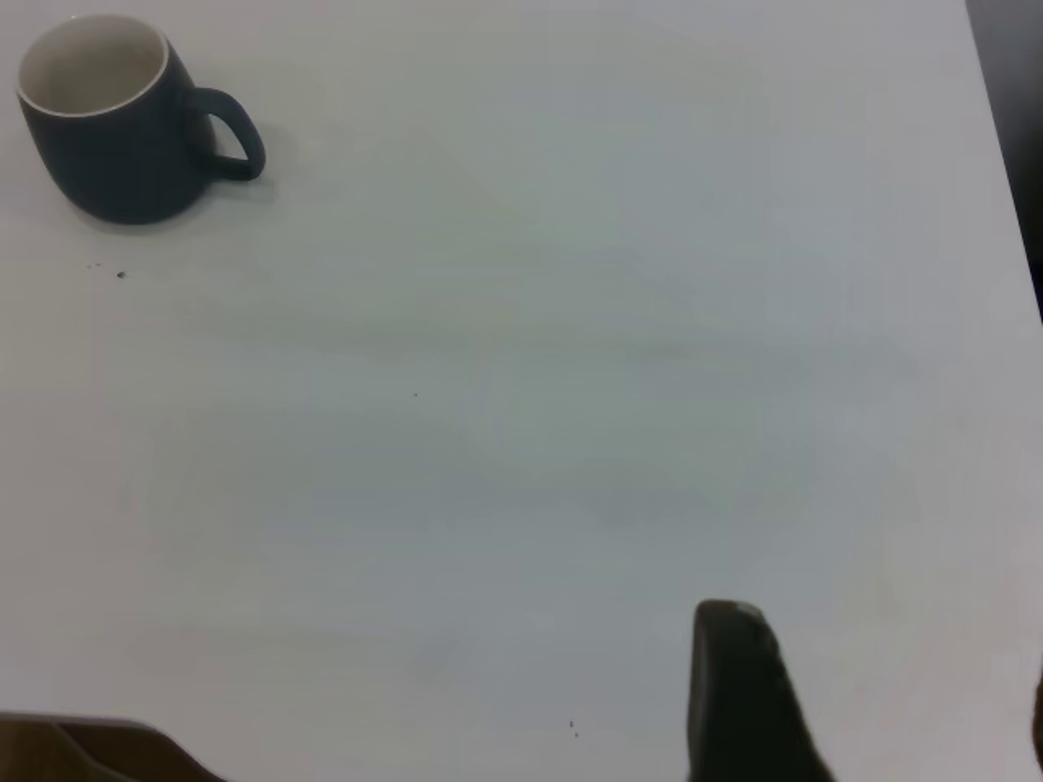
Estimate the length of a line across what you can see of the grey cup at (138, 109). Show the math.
Physical span ≈ 9.3 cm
Edge pixels: (42, 156), (193, 84)
Span in the image = sqrt((193 - 42)^2 + (156 - 84)^2) = 167 px
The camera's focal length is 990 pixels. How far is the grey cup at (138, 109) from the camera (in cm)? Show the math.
Depth = focal length * physical span / span in the image = 990 * 9.3 / 167 = 55.1 cm
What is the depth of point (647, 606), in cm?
48.0
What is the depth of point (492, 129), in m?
0.620
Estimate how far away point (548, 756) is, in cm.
44.9
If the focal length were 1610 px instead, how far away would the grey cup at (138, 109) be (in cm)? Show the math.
Depth = focal length * physical span / span in the image = 1610 * 9.3 / 167 = 89.7 cm
